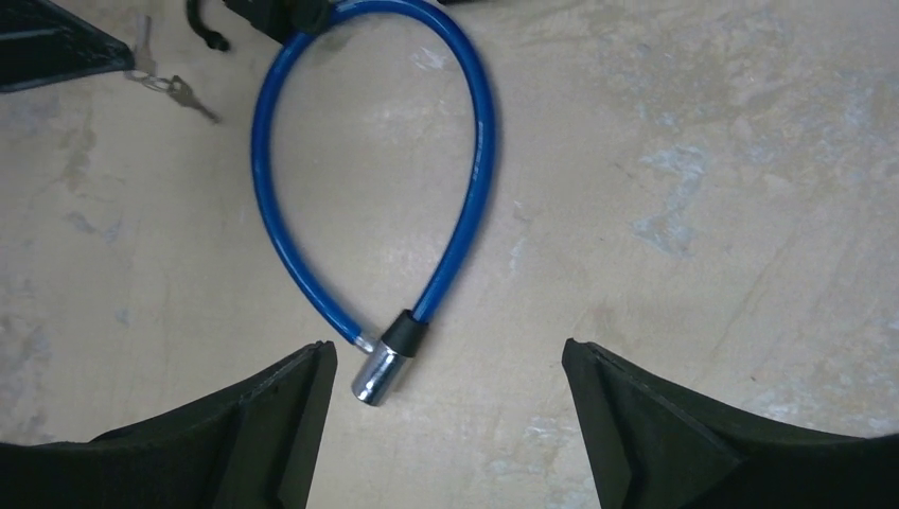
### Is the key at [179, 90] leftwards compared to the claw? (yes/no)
Yes.

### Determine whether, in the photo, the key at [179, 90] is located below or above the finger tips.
The key at [179, 90] appears above the finger tips in the photo.

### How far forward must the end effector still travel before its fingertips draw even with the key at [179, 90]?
26.9 cm or so.

